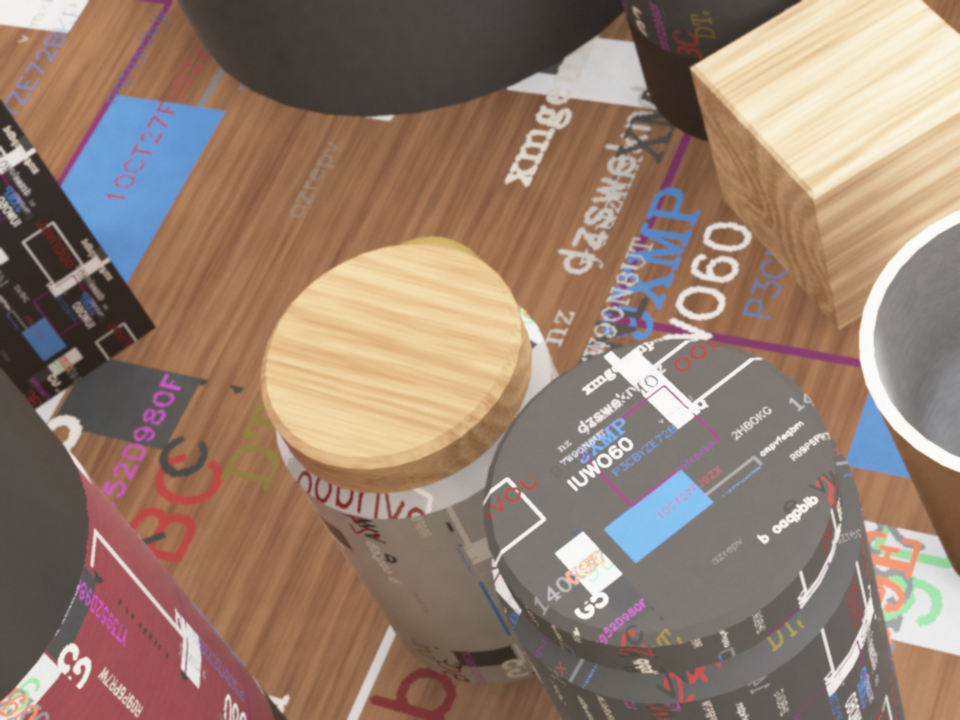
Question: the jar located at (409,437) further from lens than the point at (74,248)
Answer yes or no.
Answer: no

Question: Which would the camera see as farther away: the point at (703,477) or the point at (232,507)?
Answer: Of the point at (703,477) and the point at (232,507), the one sitting further away is the point at (232,507).

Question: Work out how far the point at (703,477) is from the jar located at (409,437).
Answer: Measured in 3D, the distance from the point at (703,477) to the jar located at (409,437) is 9.1 centimeters.

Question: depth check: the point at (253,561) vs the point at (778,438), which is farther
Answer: Between the point at (253,561) and the point at (778,438), the more distant from the lens is the point at (253,561).

